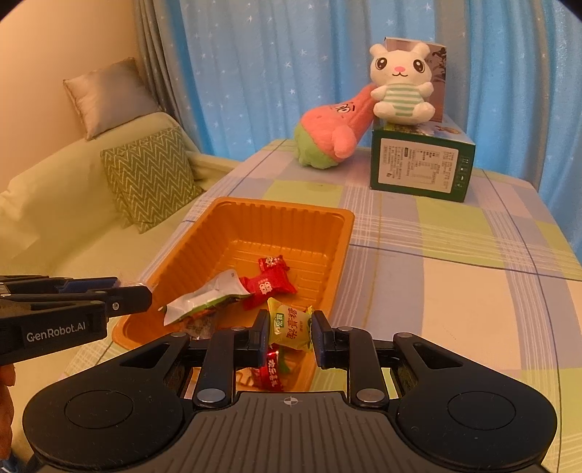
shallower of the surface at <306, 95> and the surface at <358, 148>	the surface at <358, 148>
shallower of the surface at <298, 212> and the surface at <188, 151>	the surface at <298, 212>
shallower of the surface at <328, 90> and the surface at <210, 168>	the surface at <328, 90>
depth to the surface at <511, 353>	23.7 centimetres
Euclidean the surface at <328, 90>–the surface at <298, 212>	65.2 centimetres
